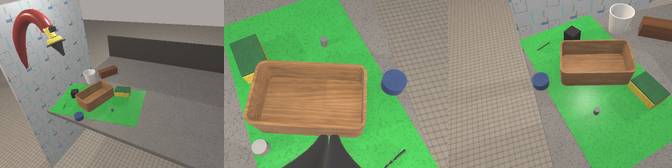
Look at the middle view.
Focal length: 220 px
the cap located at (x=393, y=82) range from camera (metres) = 0.46
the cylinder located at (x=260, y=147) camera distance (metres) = 0.42
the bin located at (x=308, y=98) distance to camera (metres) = 0.48
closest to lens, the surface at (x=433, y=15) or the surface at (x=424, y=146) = surface at (x=424, y=146)
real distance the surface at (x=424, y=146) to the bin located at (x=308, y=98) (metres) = 0.26
